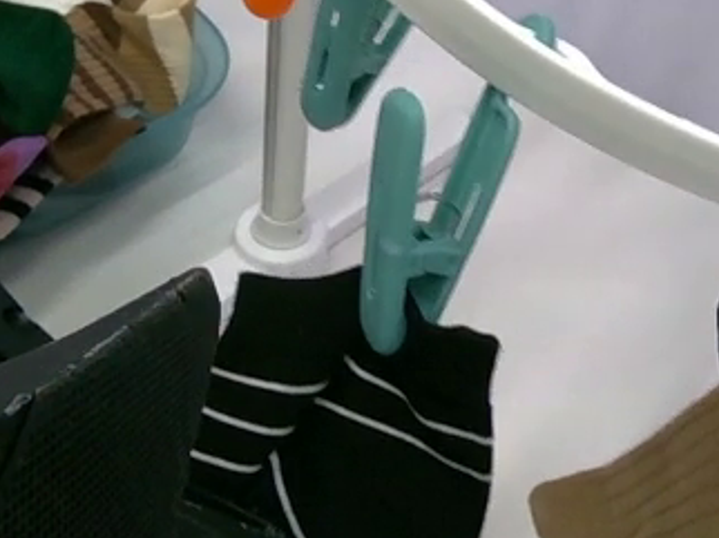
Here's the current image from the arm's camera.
deeper object, the spot at [353, 248] vs the spot at [340, 68] - the spot at [353, 248]
camera range to the spot at [516, 72] - 16.6 cm
depth of the spot at [269, 260] - 52.0 cm
the spot at [45, 277]–the spot at [550, 313] distance - 30.0 cm
